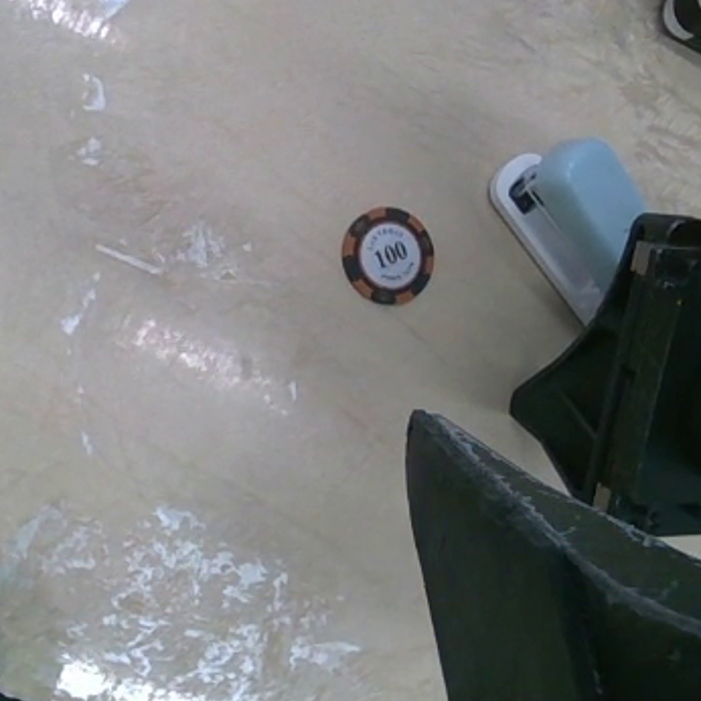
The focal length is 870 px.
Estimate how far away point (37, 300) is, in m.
0.322
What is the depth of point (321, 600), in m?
0.339
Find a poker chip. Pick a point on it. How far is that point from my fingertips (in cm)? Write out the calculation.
Where the fingertips would meet: pixel (187, 428), depth ≈ 14.8 cm
Poker chip: pixel (383, 248), depth ≈ 35.6 cm
Forward = object depth - fingertip depth = 35.6 - 14.8 = 20.8 cm
Right of the fingertips ≈ 6.9 cm
Down from the fingertips ≈ -3.9 cm
Total distance = √(forward² + right² + down²) = √(20.8² + 6.9² + (-3.9)²) = 22.3 cm
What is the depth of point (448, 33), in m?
0.375
